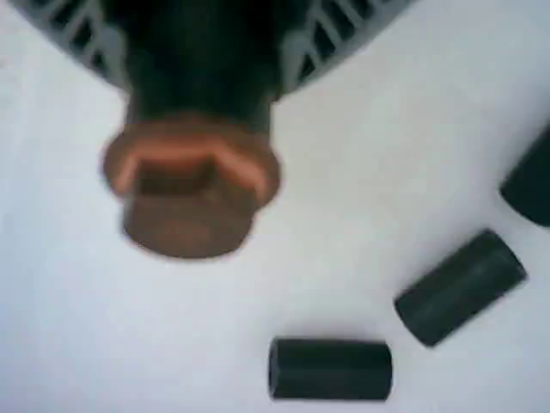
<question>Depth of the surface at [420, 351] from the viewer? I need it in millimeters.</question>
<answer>about 199 millimeters</answer>
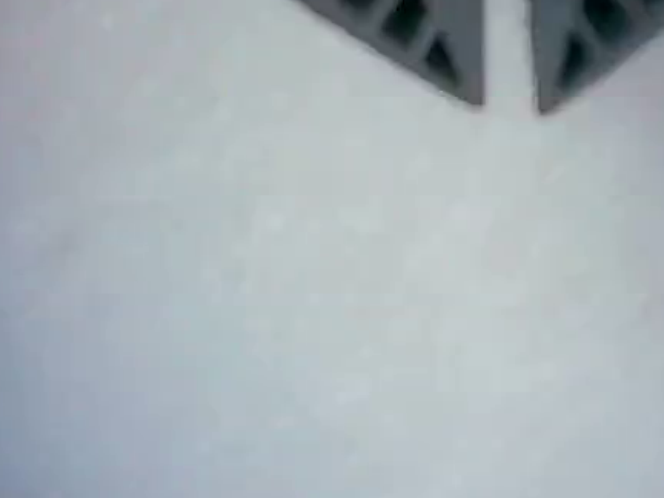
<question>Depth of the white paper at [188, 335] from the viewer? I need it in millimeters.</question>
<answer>about 177 millimeters</answer>
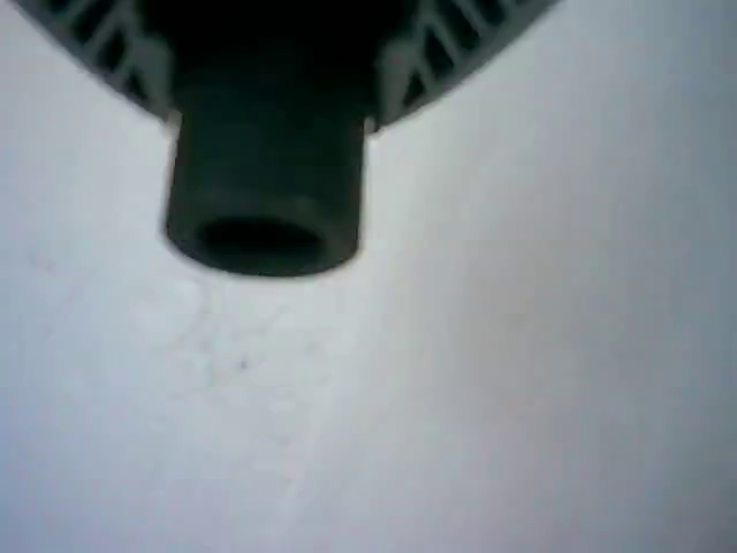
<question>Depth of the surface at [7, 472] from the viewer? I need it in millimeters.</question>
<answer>about 217 millimeters</answer>
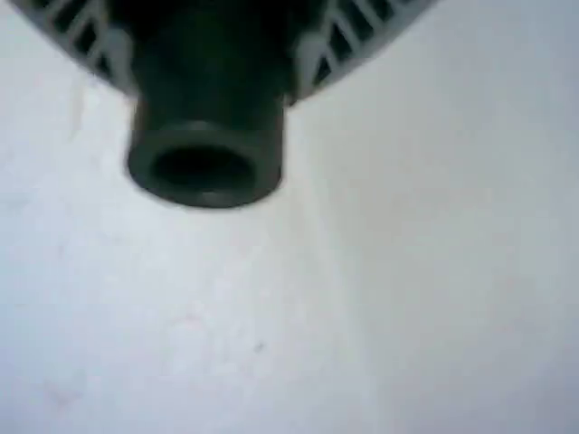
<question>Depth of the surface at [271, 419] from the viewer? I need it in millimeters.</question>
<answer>about 247 millimeters</answer>
